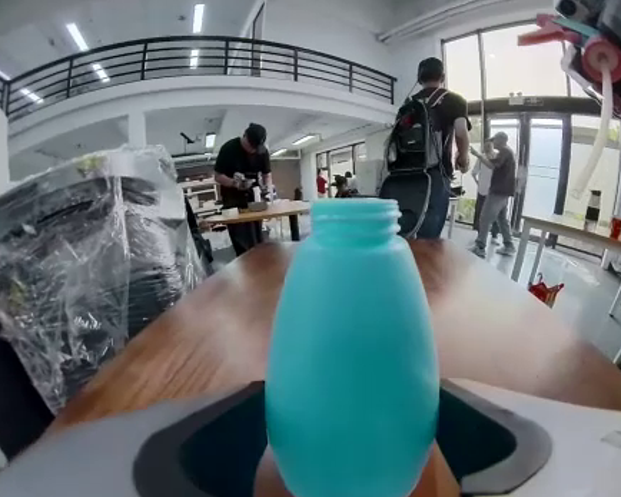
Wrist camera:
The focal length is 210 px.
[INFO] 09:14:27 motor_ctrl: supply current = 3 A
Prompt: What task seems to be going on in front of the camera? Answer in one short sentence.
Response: A gripper seems to be picking up or placing a teal bottle at a wooden table.

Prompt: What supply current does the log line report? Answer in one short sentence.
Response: The log line reports a supply current of 3 A.

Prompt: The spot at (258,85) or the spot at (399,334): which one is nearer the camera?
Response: the spot at (399,334)

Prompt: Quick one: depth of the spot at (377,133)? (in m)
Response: 4.78 m

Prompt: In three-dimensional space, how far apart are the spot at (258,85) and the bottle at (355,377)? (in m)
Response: 4.16 m

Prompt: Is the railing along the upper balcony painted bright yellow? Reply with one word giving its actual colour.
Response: Black

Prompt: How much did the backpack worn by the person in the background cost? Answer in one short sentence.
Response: I can't tell what the backpack cost from a photo.

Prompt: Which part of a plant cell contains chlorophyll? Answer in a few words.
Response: The chloroplasts

